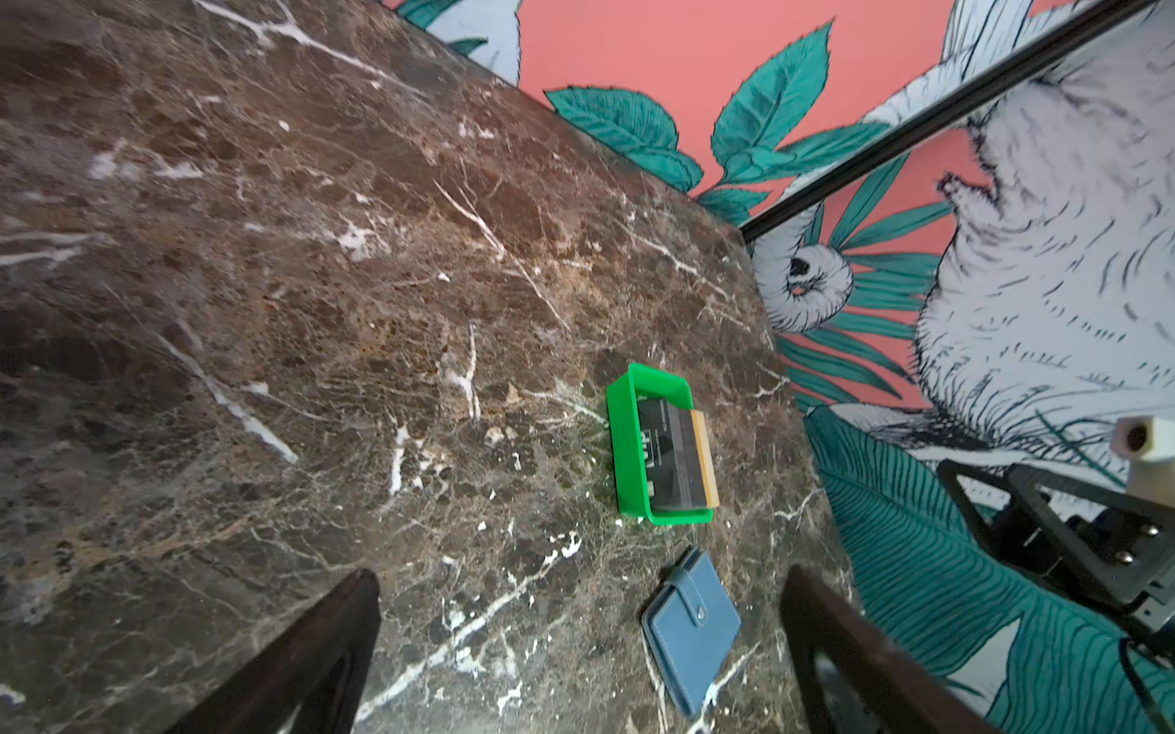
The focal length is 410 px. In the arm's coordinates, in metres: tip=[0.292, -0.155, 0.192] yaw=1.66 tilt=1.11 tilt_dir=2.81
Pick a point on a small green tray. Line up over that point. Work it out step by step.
Small green tray: pixel (642, 383)
Where the gripper would land: (348, 594)
Offset right in the image ≈ 0.221 m
Offset up in the image ≈ 0.168 m
Image right, in the arm's axes = (cos(yaw), sin(yaw)) = (cos(1.66), sin(1.66)) = (-0.089, 0.996)
Image up, in the arm's axes = (-sin(yaw), cos(yaw)) = (-0.996, -0.089)
Move = offset right × image right + offset up × image up = 0.221 × (-0.089, 0.996) + 0.168 × (-0.996, -0.089) = (-0.187, 0.205) m
Goal = tip + move = (0.292, -0.155) + (-0.187, 0.205) = (0.105, 0.050) m
Length of the move = √((-0.187)² + 0.205²) = 0.277 m
Already lined up (within 0.02 m)? 0.277 ≥ 0.02, so no
